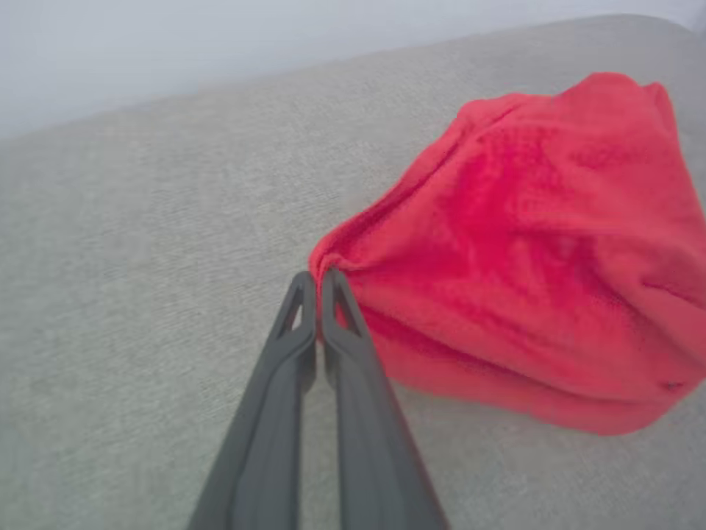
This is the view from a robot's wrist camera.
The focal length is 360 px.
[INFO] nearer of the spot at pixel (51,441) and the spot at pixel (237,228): The spot at pixel (51,441).
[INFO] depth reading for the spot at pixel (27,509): 5.8 in.
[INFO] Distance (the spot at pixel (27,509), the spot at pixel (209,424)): 3.3 in.
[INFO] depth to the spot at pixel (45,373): 6.9 in.
